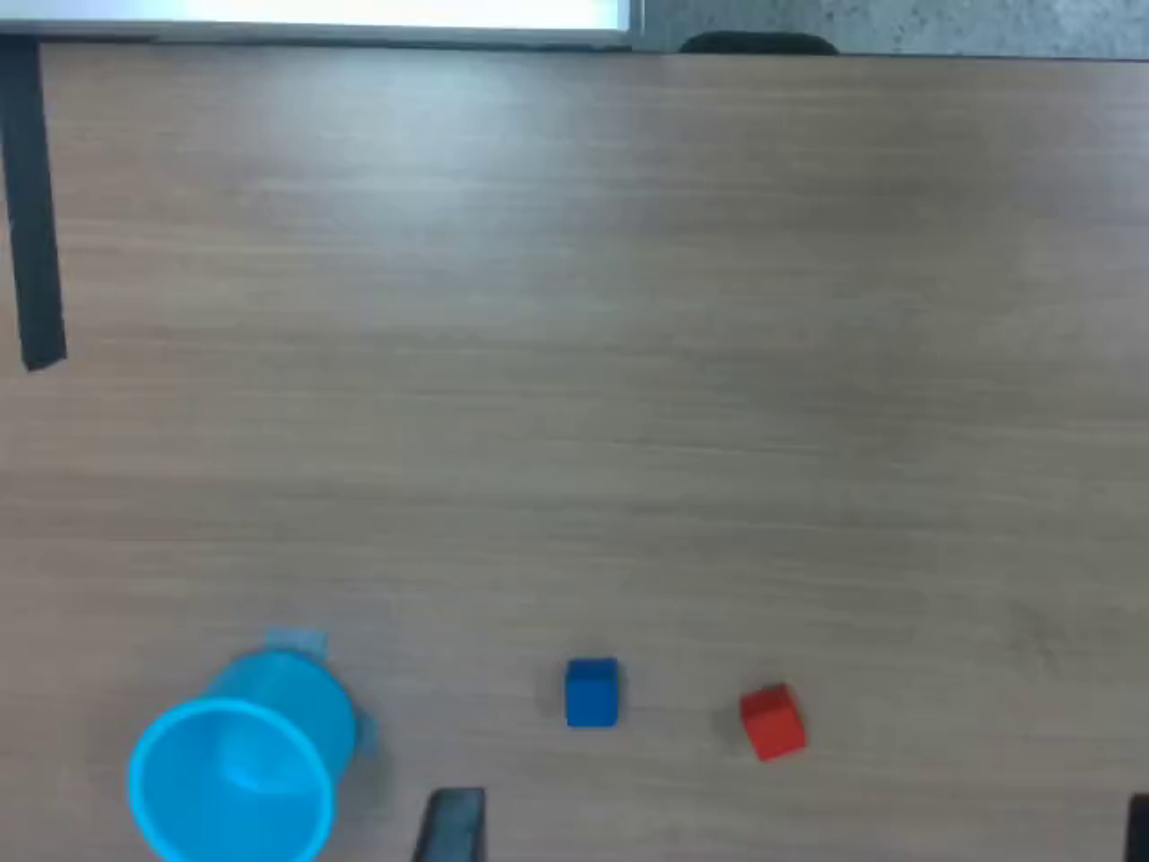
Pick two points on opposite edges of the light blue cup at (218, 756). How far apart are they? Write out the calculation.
True span ≈ 10.1 cm
Opposite edges: (133, 756), (350, 756)
Span in pixels = 350 - 133 = 217 px
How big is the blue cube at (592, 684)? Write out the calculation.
True span ≈ 3.4 cm
Opposite edges: (592, 659), (592, 728)
Span in pixels = 728 - 659 = 69 px
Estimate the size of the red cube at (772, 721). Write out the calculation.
True span ≈ 3.3 cm
Opposite edges: (762, 690), (783, 755)
Span in pixels = √((783 - 762)² + (755 - 690)²) = 68 px
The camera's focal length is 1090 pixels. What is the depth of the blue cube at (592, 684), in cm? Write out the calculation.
Distance = focal length · true span / span in pixels = 1090 · 3.4 / 69 = 53.7 cm
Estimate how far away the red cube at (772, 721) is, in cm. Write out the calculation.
Distance = focal length · true span / span in pixels = 1090 · 3.3 / 68 = 52.9 cm
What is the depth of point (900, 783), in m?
0.580
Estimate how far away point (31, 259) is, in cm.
54.4
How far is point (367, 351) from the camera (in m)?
0.543
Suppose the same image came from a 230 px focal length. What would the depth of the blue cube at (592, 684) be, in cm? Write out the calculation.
Distance = focal length · true span / span in pixels = 230 · 3.4 / 69 = 11.3 cm
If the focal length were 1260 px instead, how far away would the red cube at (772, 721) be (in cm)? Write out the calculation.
Distance = focal length · true span / span in pixels = 1260 · 3.3 / 68 = 61.1 cm
